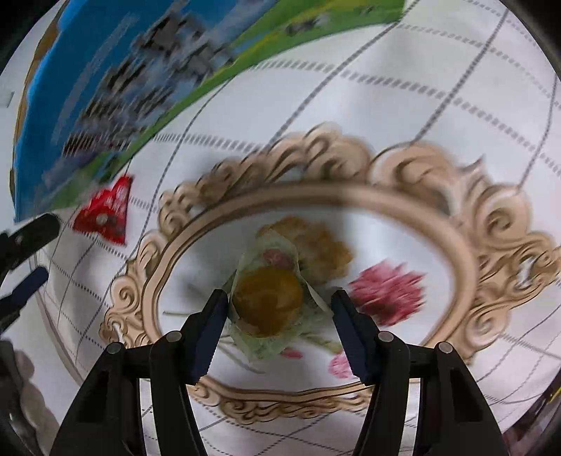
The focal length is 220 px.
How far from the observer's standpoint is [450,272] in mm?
93

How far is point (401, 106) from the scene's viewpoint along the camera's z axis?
0.082 m

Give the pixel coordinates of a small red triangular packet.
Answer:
(105,214)

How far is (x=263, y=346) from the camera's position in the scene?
0.365ft

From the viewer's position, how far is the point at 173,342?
5.9 centimetres

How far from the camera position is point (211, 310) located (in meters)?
0.089

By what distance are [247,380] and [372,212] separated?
134 millimetres

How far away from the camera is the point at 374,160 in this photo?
3.81 inches

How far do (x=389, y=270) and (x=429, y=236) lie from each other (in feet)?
0.095

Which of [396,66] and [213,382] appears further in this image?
[213,382]

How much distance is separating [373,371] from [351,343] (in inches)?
0.85

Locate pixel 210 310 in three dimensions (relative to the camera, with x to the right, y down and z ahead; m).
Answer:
(-0.031, 0.033, 0.089)

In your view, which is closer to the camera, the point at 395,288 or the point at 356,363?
the point at 356,363

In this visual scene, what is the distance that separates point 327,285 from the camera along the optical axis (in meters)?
0.113

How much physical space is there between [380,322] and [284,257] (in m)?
0.065

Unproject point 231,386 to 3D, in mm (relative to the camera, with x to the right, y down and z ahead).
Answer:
(-36, 110, 127)

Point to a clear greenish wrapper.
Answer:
(268, 302)

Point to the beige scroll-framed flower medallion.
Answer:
(421, 182)

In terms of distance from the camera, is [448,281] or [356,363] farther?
[448,281]

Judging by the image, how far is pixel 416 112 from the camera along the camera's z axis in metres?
0.080
